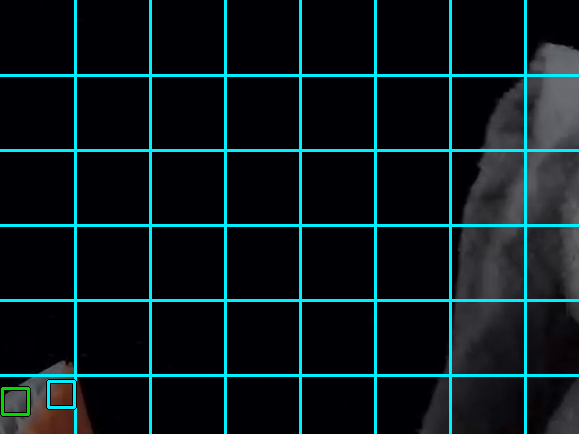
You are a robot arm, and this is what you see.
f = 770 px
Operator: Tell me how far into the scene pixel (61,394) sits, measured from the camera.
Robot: Around 11.8cm
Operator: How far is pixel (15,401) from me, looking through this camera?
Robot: Around 12.2cm
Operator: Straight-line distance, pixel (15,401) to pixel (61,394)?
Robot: Around 1.1cm
